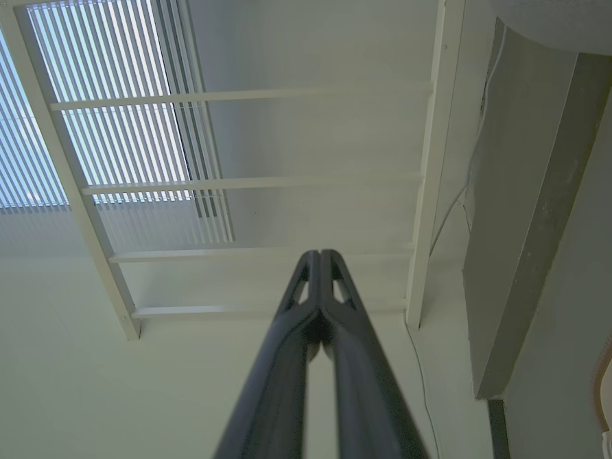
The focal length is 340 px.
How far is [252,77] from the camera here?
0.883 m

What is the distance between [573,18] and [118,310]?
1130mm

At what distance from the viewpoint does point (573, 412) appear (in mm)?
636

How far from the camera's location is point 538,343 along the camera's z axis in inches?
29.61

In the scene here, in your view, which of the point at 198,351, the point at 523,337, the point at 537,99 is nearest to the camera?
the point at 537,99

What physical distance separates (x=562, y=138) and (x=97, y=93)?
3.178ft

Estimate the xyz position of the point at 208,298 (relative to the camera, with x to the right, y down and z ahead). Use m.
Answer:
(-0.299, 0.214, 1.030)

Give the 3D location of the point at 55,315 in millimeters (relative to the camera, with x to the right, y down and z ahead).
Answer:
(-822, 284, 1082)

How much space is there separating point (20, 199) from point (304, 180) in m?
1.054

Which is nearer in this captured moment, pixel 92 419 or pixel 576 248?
pixel 576 248

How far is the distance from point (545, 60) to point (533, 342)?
61.2 cm

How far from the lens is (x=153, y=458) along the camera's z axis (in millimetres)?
899

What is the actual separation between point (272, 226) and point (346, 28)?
57.8cm

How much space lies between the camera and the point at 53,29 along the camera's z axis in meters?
0.703

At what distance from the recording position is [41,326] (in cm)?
107.2

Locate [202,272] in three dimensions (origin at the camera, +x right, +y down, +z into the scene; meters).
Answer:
(-0.325, 0.135, 1.057)

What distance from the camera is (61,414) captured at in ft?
3.156

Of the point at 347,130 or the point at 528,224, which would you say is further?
the point at 347,130

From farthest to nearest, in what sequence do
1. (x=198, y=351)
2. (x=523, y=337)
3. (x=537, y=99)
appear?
1. (x=198, y=351)
2. (x=523, y=337)
3. (x=537, y=99)

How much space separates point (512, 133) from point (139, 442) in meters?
1.237

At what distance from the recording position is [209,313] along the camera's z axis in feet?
3.279

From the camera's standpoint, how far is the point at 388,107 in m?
0.912

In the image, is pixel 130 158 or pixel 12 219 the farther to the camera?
pixel 12 219
